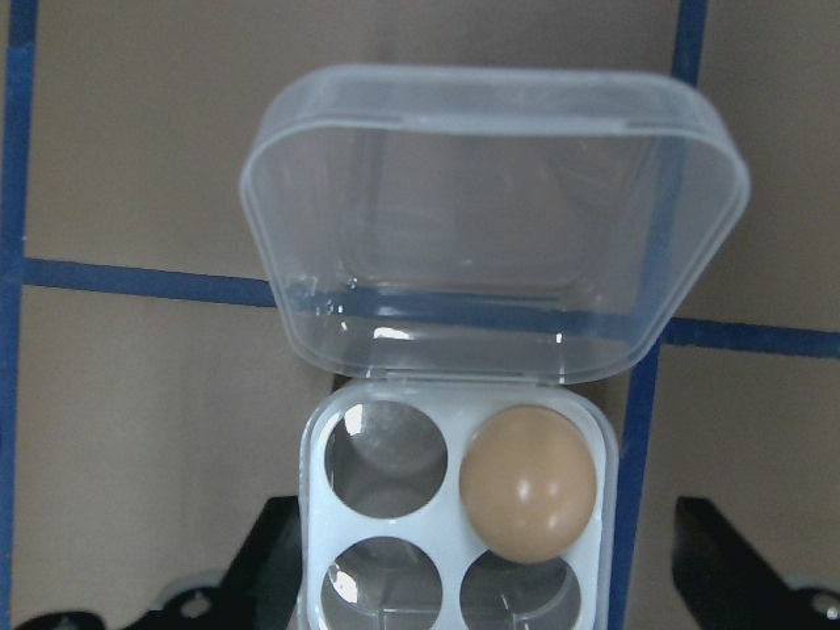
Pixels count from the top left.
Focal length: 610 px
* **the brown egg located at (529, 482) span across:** 0.039 m.
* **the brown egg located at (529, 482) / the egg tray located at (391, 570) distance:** 0.075 m.
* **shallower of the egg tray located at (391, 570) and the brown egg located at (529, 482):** The brown egg.
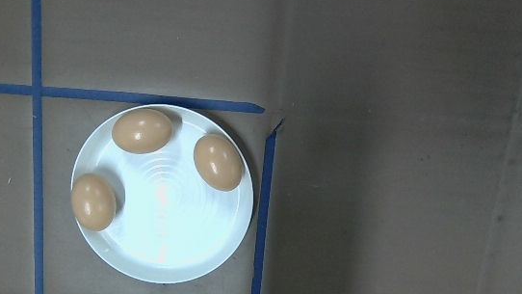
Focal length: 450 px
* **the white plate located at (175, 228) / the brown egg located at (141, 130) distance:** 0.111 m.
